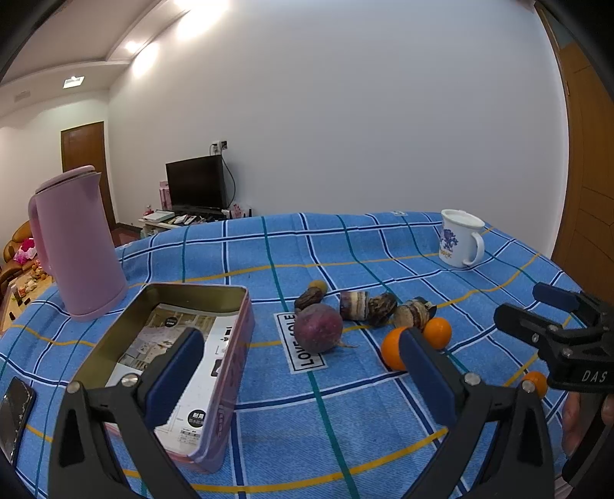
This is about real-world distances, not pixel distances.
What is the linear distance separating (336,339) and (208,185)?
1827 millimetres

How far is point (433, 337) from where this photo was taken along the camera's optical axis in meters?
0.216

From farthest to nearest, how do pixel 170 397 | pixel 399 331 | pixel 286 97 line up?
pixel 286 97 → pixel 399 331 → pixel 170 397

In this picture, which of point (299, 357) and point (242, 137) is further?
point (242, 137)

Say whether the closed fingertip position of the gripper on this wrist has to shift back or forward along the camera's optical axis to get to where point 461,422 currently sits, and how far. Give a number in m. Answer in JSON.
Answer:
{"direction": "back", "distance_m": 0.087}

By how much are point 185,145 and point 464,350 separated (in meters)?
2.402

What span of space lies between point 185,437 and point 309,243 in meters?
0.365

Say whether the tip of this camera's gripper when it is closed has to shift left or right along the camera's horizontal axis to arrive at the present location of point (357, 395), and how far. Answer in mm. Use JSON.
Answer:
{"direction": "right", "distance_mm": 51}

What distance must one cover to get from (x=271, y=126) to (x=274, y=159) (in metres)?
0.250

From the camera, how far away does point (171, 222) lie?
1.854m

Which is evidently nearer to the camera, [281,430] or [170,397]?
[170,397]

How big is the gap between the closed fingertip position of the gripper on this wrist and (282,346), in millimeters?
128

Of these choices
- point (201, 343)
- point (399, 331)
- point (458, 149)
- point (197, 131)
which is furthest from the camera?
point (197, 131)

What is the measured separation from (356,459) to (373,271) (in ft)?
0.983

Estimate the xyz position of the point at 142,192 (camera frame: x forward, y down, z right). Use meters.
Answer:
(2.477, -0.931, -2.092)

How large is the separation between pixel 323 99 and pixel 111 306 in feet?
4.886

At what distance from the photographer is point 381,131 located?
1.143m

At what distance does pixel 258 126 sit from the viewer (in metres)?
1.463

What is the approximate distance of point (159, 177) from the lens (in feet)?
7.179

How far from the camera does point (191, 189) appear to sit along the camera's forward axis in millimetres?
1823

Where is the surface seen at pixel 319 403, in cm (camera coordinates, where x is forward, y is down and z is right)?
(17.8, 12.2, 1.6)

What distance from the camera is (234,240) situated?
0.415 m

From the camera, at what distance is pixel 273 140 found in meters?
1.463

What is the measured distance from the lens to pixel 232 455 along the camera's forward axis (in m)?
0.132

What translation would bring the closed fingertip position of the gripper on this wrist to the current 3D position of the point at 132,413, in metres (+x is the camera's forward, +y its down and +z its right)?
(-0.084, 0.011, -0.051)

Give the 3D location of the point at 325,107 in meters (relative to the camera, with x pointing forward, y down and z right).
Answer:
(1.218, -0.959, 0.153)

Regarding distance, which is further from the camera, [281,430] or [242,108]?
[242,108]
